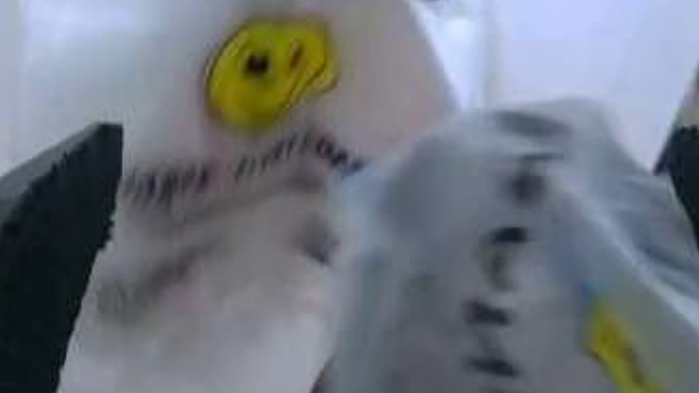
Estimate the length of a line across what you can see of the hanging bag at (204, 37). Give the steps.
Physical span ~ 29.5 cm
Opposite edges: (23, 53), (484, 14)
Span in pixels = sqrt((484 - 23)**2 + (53 - 14)**2) = 463 px
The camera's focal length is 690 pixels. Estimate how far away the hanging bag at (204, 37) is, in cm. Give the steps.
Distance from the camera = focal length * physical span / span in pixels = 690 * 29.5 / 463 = 44.0 cm
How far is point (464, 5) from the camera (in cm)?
47.1
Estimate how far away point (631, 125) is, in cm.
72.3
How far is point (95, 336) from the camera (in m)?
0.46
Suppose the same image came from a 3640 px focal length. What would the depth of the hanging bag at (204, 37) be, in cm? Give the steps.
Distance from the camera = focal length * physical span / span in pixels = 3640 * 29.5 / 463 = 231.9 cm
